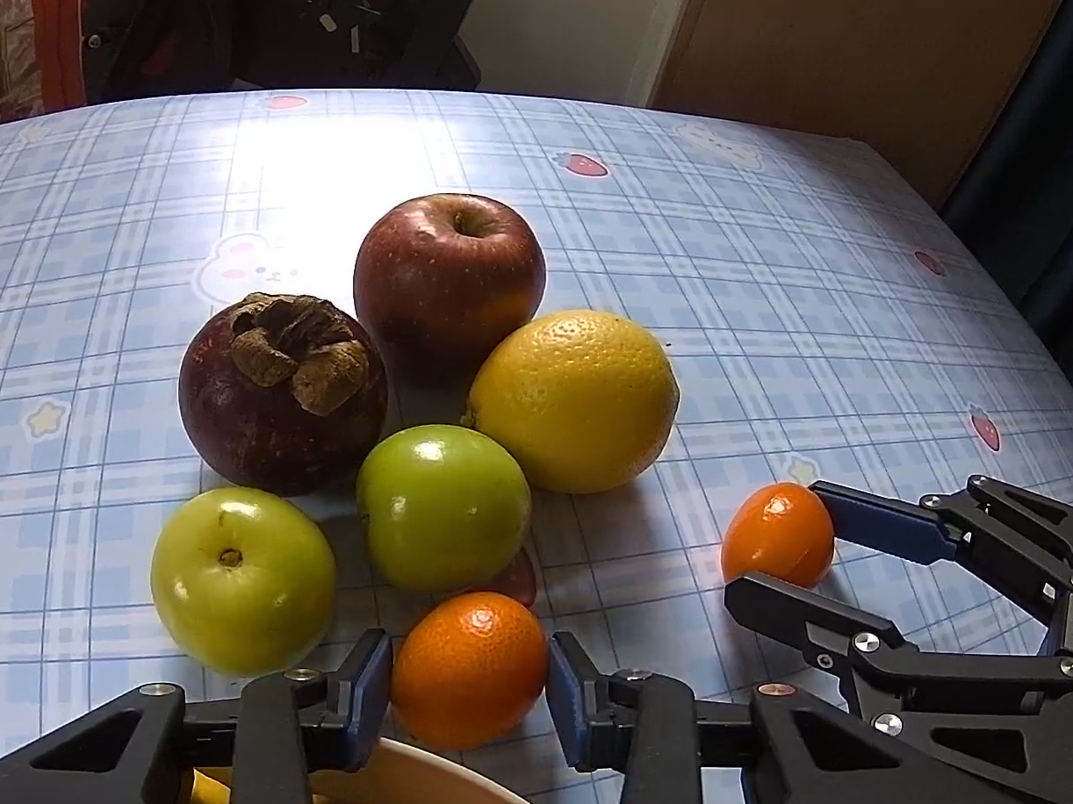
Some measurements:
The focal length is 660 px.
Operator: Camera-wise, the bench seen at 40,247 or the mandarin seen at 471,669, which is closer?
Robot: the mandarin
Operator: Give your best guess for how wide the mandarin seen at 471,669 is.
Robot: 3.9 centimetres
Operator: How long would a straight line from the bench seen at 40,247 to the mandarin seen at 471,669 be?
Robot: 26.9 centimetres
